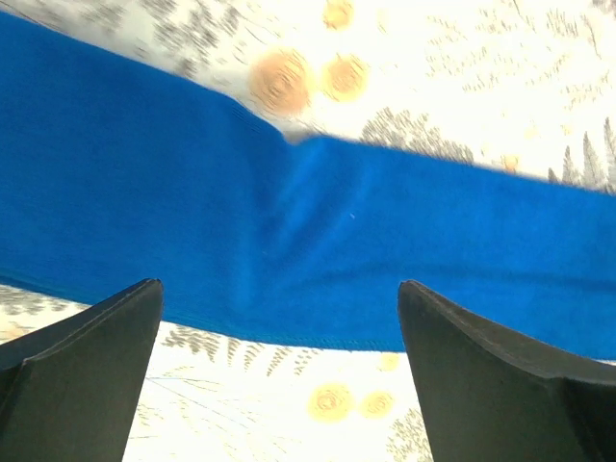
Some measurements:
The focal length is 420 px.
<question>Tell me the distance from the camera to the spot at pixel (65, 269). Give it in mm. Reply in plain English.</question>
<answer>The distance from the camera to the spot at pixel (65, 269) is 249 mm.</answer>
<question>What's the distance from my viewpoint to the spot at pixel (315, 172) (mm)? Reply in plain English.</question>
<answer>The distance between the lens and the spot at pixel (315, 172) is 272 mm.</answer>
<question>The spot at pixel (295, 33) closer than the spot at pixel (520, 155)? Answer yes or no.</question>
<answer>yes</answer>
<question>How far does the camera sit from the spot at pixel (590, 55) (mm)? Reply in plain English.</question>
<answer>From the lens, the spot at pixel (590, 55) is about 307 mm away.</answer>
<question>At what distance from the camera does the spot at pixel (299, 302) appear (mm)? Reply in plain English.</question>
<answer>The distance between the lens and the spot at pixel (299, 302) is 295 mm.</answer>
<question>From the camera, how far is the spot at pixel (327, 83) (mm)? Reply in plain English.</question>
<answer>The distance between the lens and the spot at pixel (327, 83) is 264 mm.</answer>
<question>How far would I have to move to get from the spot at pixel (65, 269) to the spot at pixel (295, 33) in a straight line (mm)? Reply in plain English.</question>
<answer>The actual distance between the spot at pixel (65, 269) and the spot at pixel (295, 33) is close to 204 mm.</answer>
